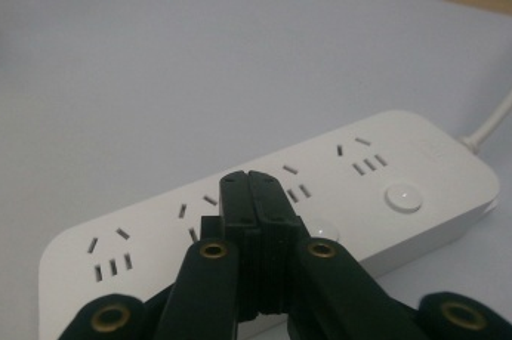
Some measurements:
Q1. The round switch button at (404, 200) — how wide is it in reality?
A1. About 15 mm across.

